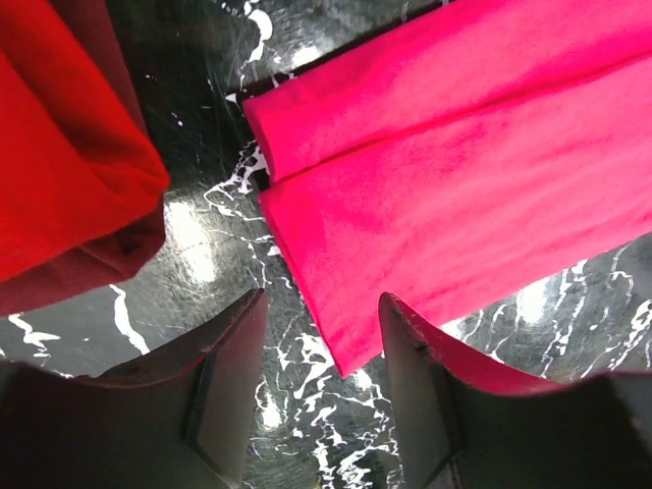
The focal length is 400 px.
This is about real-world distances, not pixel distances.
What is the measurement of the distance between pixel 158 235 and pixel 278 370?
131 mm

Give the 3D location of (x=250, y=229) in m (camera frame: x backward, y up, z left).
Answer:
(-0.187, 0.009, 0.036)

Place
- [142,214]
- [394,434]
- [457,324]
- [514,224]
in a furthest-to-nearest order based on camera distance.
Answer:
[394,434] > [457,324] > [514,224] > [142,214]

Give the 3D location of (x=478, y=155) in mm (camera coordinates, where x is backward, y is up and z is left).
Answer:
(-199, 47, -76)

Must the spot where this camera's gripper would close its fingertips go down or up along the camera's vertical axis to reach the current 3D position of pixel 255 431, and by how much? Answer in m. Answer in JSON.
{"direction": "down", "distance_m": 0.106}

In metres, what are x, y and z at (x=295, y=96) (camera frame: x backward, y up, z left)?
(-0.156, 0.060, 0.012)

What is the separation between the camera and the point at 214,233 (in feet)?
0.599

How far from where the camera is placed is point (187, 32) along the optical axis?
0.138 meters

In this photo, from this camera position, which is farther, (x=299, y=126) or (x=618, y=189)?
(x=618, y=189)

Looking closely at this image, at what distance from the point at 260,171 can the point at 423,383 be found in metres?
0.122

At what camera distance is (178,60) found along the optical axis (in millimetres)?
142

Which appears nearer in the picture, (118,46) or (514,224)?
(118,46)

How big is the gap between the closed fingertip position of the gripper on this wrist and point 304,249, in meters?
0.050

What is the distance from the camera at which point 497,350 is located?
0.315m

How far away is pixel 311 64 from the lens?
0.157 m

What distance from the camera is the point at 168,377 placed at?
6.7 cm

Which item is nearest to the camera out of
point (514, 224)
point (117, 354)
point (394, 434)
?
point (117, 354)

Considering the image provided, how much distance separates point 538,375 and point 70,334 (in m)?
0.367

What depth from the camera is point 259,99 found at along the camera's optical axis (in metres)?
0.153

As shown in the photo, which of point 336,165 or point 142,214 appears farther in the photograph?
point 336,165

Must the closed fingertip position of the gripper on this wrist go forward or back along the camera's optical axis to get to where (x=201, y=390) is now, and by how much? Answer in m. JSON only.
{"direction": "back", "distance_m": 0.079}

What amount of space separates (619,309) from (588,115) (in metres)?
0.218

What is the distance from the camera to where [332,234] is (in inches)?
7.71

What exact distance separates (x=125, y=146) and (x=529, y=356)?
0.345m

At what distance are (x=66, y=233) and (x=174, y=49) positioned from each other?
0.270 feet

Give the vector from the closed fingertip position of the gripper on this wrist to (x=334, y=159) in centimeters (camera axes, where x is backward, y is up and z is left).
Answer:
(-2.6, 5.8, -0.5)

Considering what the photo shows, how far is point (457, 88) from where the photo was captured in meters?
0.178
